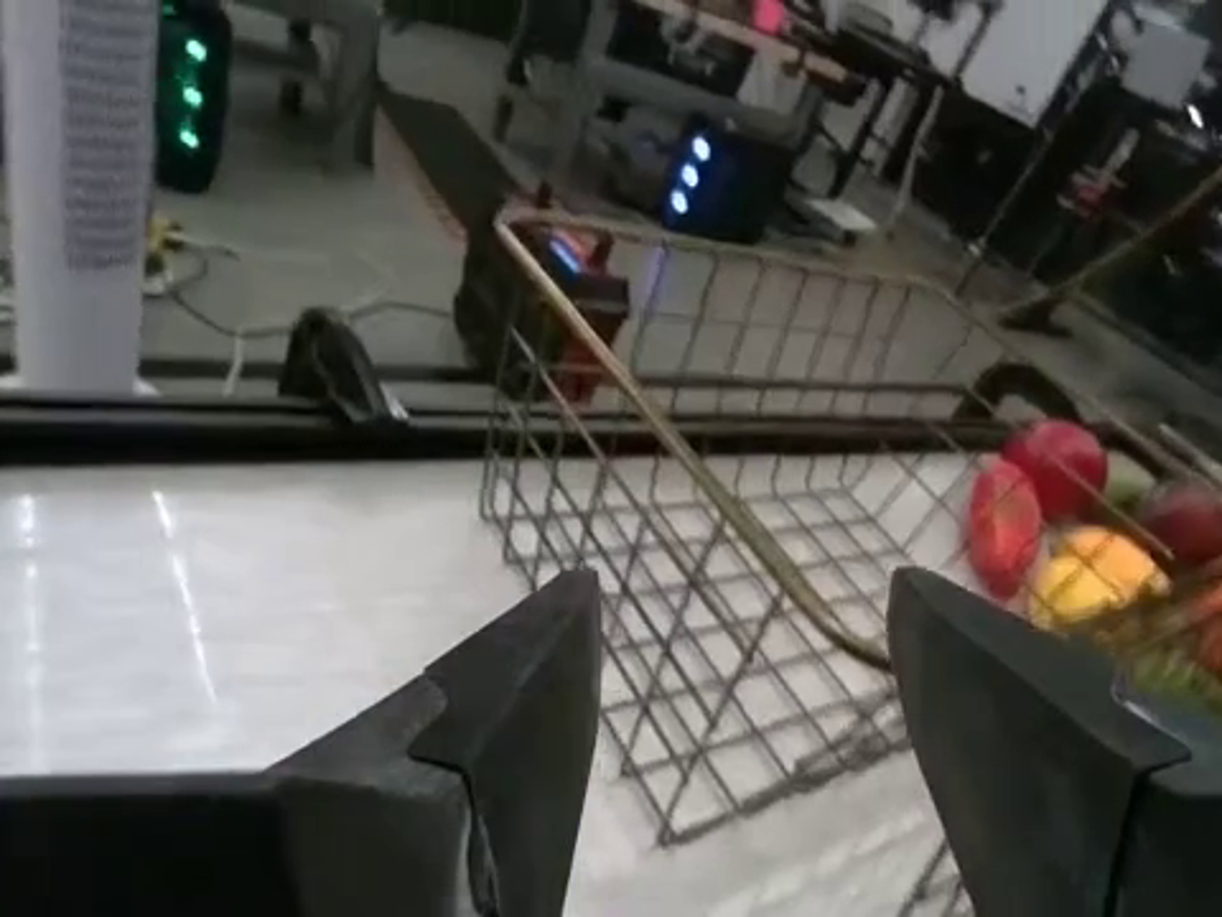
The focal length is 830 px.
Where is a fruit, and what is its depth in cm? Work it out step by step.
Position in the image: (1055, 449)
Edge pixels: (1032, 423), (1091, 506)
Span in the image = sqrt((1091 - 1032)^2 + (506 - 423)^2) = 102 px
Actual span ≈ 6.9 cm
Distance = focal length * actual span / span in the image = 830 * 6.9 / 102 = 56.1 cm
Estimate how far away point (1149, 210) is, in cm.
408.4
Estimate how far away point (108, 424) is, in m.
0.316
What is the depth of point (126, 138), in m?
1.155
